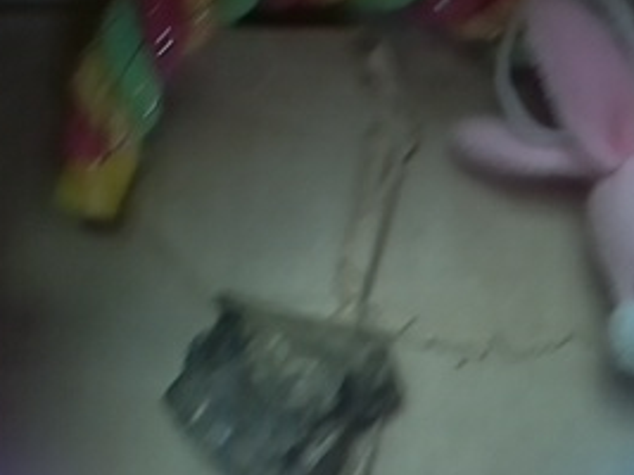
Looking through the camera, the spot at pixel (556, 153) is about 15.7 cm away.
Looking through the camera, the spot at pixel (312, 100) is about 17.5 cm away.
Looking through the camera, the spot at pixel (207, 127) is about 17.5 cm away.
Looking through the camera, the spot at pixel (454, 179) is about 17.1 cm away.
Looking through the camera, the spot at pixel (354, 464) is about 16.1 cm away.
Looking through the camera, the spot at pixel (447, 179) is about 17.1 cm away.
